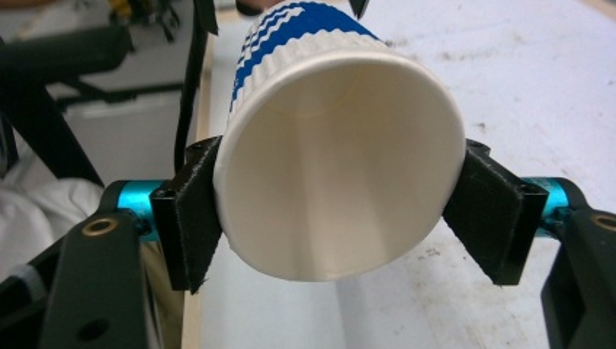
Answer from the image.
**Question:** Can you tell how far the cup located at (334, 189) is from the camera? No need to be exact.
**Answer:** Roughly 12 centimeters.

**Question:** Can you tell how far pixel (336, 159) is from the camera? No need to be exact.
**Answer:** Roughly 13 centimeters.

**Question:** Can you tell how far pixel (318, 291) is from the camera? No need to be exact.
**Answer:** Roughly 21 centimeters.

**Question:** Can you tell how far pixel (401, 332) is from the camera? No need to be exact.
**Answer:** Roughly 19 centimeters.

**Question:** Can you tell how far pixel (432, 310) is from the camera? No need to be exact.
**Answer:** Roughly 20 centimeters.

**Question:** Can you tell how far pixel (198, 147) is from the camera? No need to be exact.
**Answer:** Roughly 9 centimeters.

